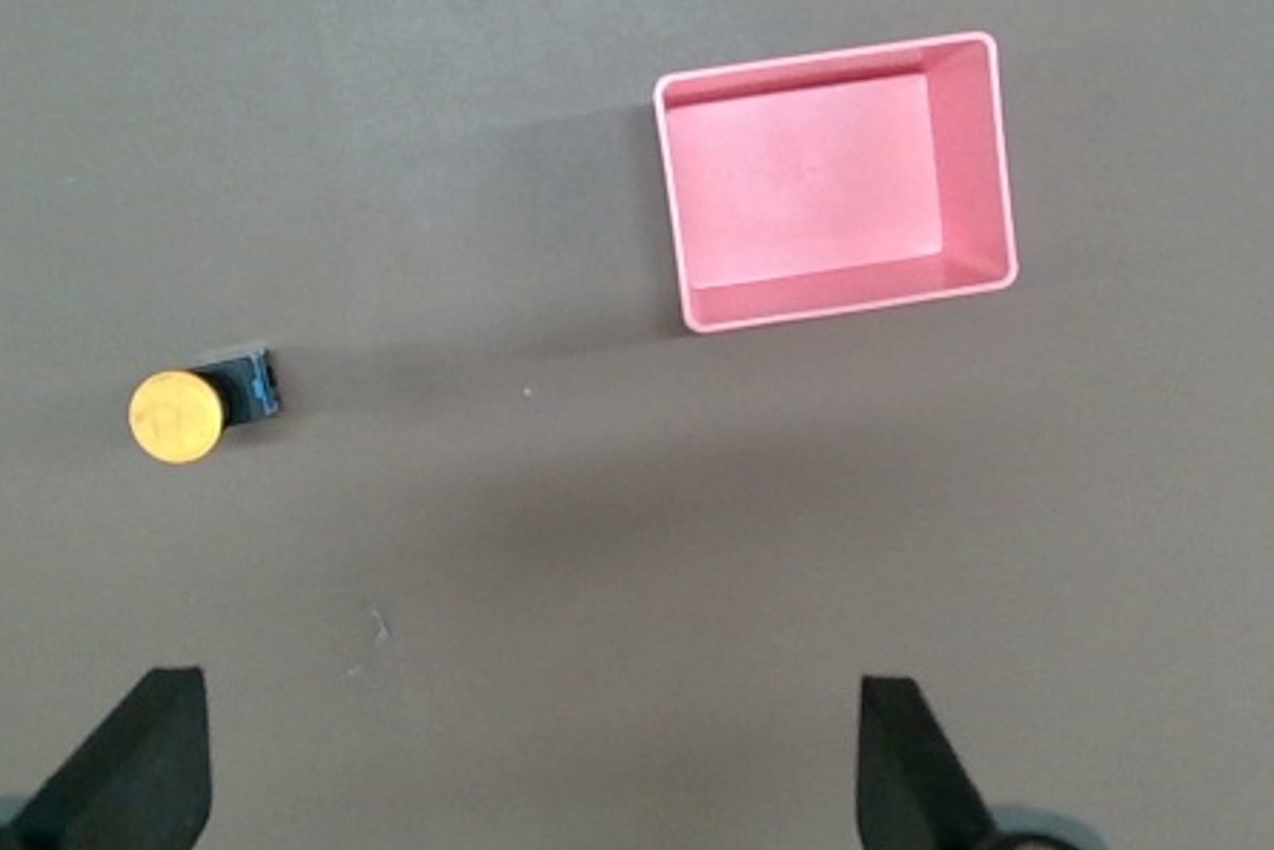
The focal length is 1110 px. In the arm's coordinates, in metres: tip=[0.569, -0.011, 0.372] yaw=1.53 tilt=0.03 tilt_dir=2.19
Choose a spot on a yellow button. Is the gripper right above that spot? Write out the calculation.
Yellow button: pixel (173, 413)
Going straight down, the gripper lands at: (567, 351)
Gap right in the image: about -0.162 m
Gap up in the image: about -0.013 m
Image right, in the arm's axes = (cos(yaw), sin(yaw)) = (cos(1.53), sin(1.53)) = (0.041, 0.999)
Image up, in the arm's axes = (-sin(yaw), cos(yaw)) = (-0.999, 0.041)
Move = gap right * image right + gap up * image up = -0.162 * (0.041, 0.999) + (-0.013) * (-0.999, 0.041) = (0.006, -0.162) m
Target = tip + move = (0.569, -0.011) + (0.006, -0.162) = (0.575, -0.173) m
Distance to move = sqrt(0.006^2 + (-0.162)^2) = 0.162 m
Lined up (within 0.02 m)? 0.162 >= 0.02, so no
